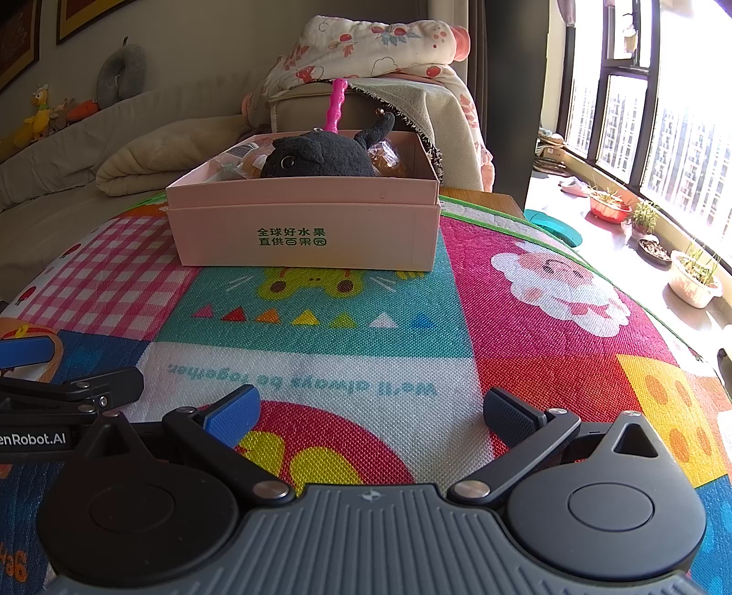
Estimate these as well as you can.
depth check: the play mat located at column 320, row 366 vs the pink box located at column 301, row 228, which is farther pink box
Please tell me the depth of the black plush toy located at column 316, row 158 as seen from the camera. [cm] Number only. 20.7
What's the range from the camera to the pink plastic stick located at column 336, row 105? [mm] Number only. 282
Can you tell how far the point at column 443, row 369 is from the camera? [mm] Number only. 172
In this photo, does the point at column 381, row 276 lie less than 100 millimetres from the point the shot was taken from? no
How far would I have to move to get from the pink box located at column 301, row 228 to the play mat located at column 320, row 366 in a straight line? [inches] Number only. 4.0
